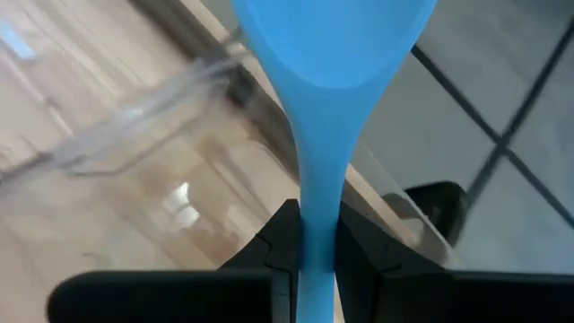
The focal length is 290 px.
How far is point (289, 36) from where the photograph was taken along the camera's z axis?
7.4 cm

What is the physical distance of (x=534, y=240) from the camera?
58.28 inches

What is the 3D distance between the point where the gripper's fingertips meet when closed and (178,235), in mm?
133

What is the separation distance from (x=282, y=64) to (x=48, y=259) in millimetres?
197

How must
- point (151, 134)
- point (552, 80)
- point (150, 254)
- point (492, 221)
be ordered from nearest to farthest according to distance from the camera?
point (150, 254)
point (151, 134)
point (492, 221)
point (552, 80)

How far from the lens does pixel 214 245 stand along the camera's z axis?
21.0 centimetres

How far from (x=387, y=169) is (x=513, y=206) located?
76.9 cm

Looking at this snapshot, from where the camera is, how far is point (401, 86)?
148.9cm

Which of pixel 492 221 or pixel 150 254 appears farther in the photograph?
pixel 492 221

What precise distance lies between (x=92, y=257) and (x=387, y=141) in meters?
1.330

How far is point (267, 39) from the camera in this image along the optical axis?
7.4 centimetres

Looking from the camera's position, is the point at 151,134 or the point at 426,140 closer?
the point at 151,134

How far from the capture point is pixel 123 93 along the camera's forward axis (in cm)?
21.8

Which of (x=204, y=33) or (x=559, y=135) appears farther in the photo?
(x=559, y=135)

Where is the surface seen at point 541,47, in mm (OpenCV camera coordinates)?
(1730, -790, 1974)

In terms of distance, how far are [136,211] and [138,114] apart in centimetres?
7.2

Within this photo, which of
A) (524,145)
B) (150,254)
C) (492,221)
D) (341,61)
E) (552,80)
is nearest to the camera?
(341,61)

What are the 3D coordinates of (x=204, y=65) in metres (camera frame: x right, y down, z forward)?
(-0.069, -0.079, 0.238)

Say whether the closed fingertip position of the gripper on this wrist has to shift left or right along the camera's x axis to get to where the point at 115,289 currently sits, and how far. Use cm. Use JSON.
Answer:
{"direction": "left", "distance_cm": 3.1}

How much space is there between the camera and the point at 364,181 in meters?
0.243

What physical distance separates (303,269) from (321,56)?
0.062 m

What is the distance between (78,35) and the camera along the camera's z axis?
218 mm

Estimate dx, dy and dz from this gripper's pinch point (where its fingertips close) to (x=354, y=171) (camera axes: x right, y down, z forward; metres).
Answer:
(0.045, -0.011, 0.134)

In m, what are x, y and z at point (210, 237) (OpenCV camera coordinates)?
(-0.056, 0.054, 0.211)

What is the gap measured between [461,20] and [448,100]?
0.634 meters

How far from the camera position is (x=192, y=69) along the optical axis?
24.0 centimetres

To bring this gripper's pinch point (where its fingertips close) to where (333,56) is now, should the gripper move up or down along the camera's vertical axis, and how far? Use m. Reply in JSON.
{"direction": "up", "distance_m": 0.046}
